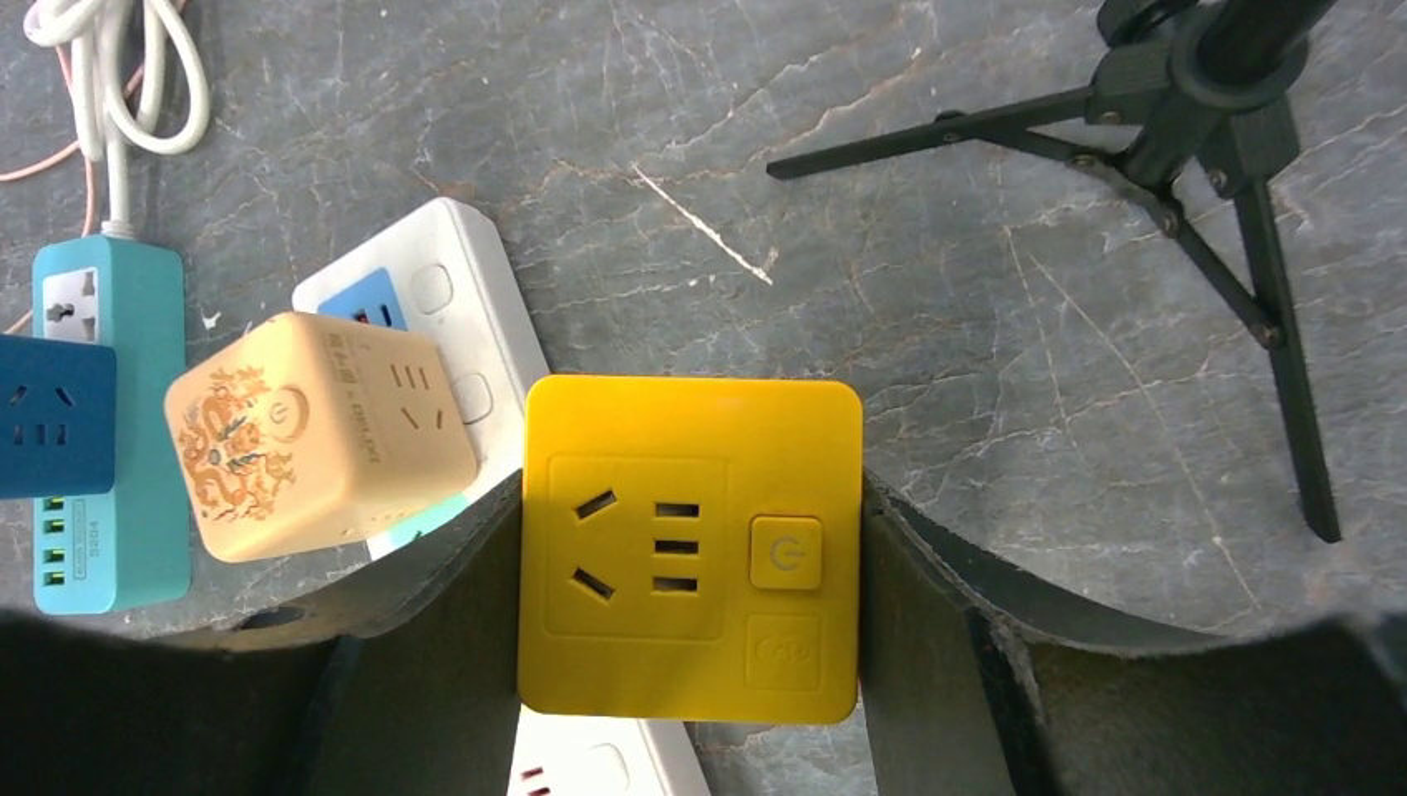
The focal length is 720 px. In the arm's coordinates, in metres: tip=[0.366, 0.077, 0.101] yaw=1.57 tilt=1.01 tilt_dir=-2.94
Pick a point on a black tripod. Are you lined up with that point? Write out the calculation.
Black tripod: at (1198, 116)
Spot straight below the gripper: (692, 480)
Offset right in the image ≈ 0.102 m
Offset up in the image ≈ 0.073 m
Image right, in the arm's axes = (cos(yaw), sin(yaw)) = (cos(1.57), sin(1.57)) = (0.001, 1.000)
Image up, in the arm's axes = (-sin(yaw), cos(yaw)) = (-1.000, 0.001)
Move = offset right × image right + offset up × image up = 0.102 × (0.001, 1.000) + 0.073 × (-1.000, 0.001) = (-0.073, 0.102) m
Goal = tip + move = (0.366, 0.077) + (-0.073, 0.102) = (0.293, 0.179) m
Length of the move = √((-0.073)² + 0.102²) = 0.125 m
Lined up (within 0.02 m)? 0.125 ≥ 0.02, so no
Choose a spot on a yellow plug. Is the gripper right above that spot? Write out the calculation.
Yellow plug: at (689, 549)
Spot straight below the gripper: (692, 480)
Offset right in the image ≈ 0.008 m
Offset up in the image ≈ -0.012 m
Image right, in the arm's axes = (cos(yaw), sin(yaw)) = (cos(1.57), sin(1.57)) = (0.001, 1.000)
Image up, in the arm's axes = (-sin(yaw), cos(yaw)) = (-1.000, 0.001)
Move = offset right × image right + offset up × image up = 0.008 × (0.001, 1.000) + (-0.012) × (-1.000, 0.001) = (0.012, 0.008) m
Goal = tip + move = (0.366, 0.077) + (0.012, 0.008) = (0.378, 0.085) m
Length of the move = √(0.012² + 0.008²) = 0.014 m
Lined up (within 0.02 m)? 0.014 < 0.02, so yes
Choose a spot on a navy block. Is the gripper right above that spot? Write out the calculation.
Navy block: at (52, 417)
Spot straight below the gripper: (692, 480)
Offset right in the image ≈ -0.261 m
Offset up in the image ≈ 0.021 m
Image right, in the arm's axes = (cos(yaw), sin(yaw)) = (cos(1.57), sin(1.57)) = (0.001, 1.000)
Image up, in the arm's axes = (-sin(yaw), cos(yaw)) = (-1.000, 0.001)
Move = offset right × image right + offset up × image up = -0.261 × (0.001, 1.000) + 0.021 × (-1.000, 0.001) = (-0.021, -0.261) m
Goal = tip + move = (0.366, 0.077) + (-0.021, -0.261) = (0.345, -0.184) m
Length of the move = √((-0.021)² + (-0.261)²) = 0.262 m
Lined up (within 0.02 m)? 0.262 ≥ 0.02, so no
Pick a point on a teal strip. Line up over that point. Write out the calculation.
Teal strip: at (155, 499)
Spot straight below the gripper: (692, 480)
Offset right in the image ≈ -0.265 m
Offset up in the image ≈ -0.012 m
Image right, in the arm's axes = (cos(yaw), sin(yaw)) = (cos(1.57), sin(1.57)) = (0.001, 1.000)
Image up, in the arm's axes = (-sin(yaw), cos(yaw)) = (-1.000, 0.001)
Move = offset right × image right + offset up × image up = -0.265 × (0.001, 1.000) + (-0.012) × (-1.000, 0.001) = (0.012, -0.265) m
Goal = tip + move = (0.366, 0.077) + (0.012, -0.265) = (0.378, -0.188) m
Length of the move = √(0.012² + (-0.265)²) = 0.265 m
Lined up already (within 0.02 m)? 0.265 ≥ 0.02, so no
